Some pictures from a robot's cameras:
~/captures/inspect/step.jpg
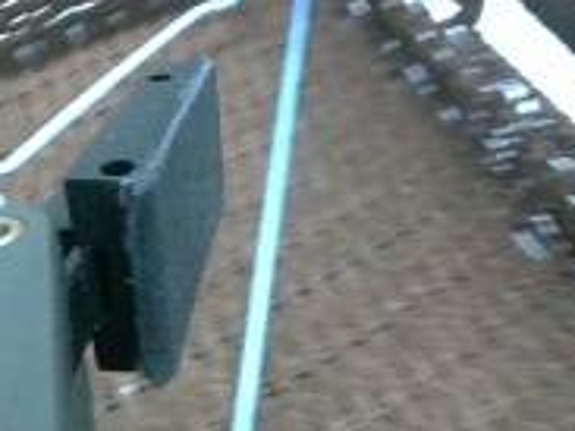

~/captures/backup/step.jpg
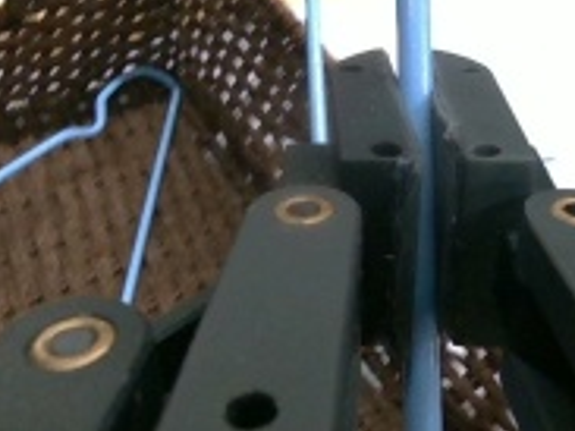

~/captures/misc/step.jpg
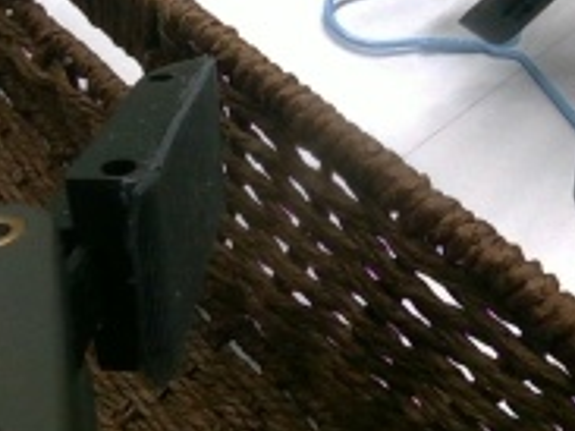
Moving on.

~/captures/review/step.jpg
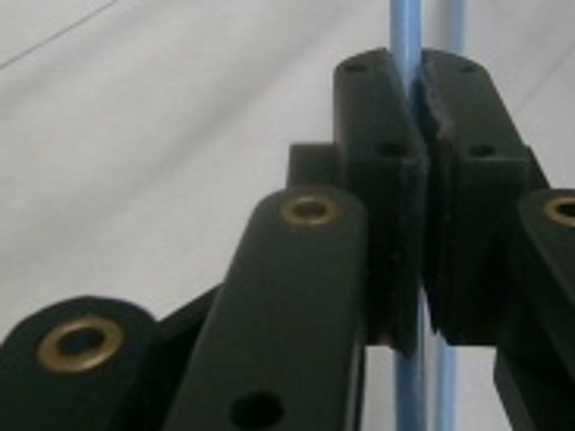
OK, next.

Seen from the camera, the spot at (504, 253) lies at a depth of 3.3 inches.
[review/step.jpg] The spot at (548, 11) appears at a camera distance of 8.5 inches.
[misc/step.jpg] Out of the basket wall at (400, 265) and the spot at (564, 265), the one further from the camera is the spot at (564, 265).
